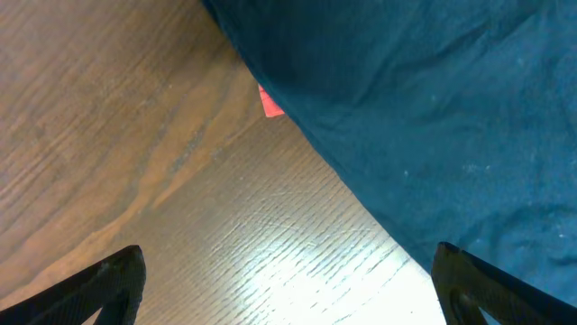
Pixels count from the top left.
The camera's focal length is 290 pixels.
<question>Estimate the vertical offset, in the gripper's own frame, from the end-effector axis to the navy garment at (433, 107). Say it as you would aloud.</question>
<answer>two centimetres up</answer>
<question>How far must the jaws travel forward to reach the level of the navy garment at (433, 107)? Say it as you would aloud.</question>
<answer>thirteen centimetres</answer>
<question>Exercise: find the lateral displacement from the fingertips to the navy garment at (433, 107). Say it as you would aloud.</question>
<answer>ten centimetres to the right</answer>
